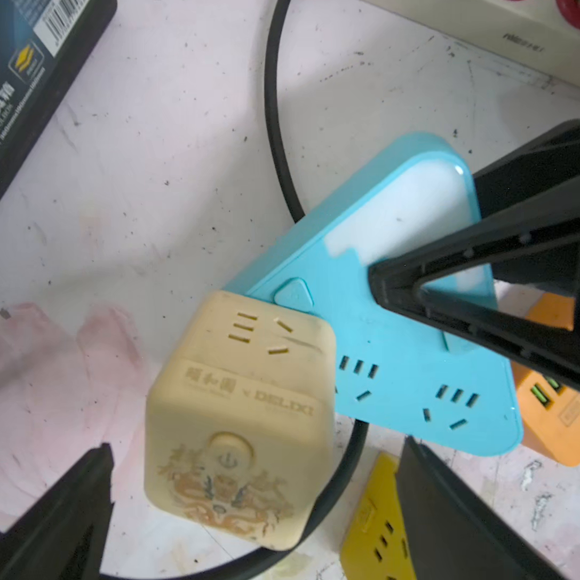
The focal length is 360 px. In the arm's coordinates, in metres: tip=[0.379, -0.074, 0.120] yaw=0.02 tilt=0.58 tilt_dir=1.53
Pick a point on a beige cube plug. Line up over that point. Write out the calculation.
Beige cube plug: at (241, 416)
Spot straight below the gripper: (256, 460)
Error right in the picture ≈ -0.004 m
Error up in the picture ≈ 0.012 m
Picture right, in the arm's axes = (cos(yaw), sin(yaw)) = (cos(0.02), sin(0.02)) = (1.000, 0.020)
Picture up, in the arm's axes = (-sin(yaw), cos(yaw)) = (-0.020, 1.000)
Move = error right × picture right + error up × picture up = -0.004 × (1.000, 0.020) + 0.012 × (-0.020, 1.000) = (-0.004, 0.012) m
Goal = tip + move = (0.379, -0.074) + (-0.004, 0.012) = (0.375, -0.062) m
Distance to move = √((-0.004)² + 0.012²) = 0.013 m
Lined up before the move (within 0.02 m)? 0.013 < 0.02, so yes
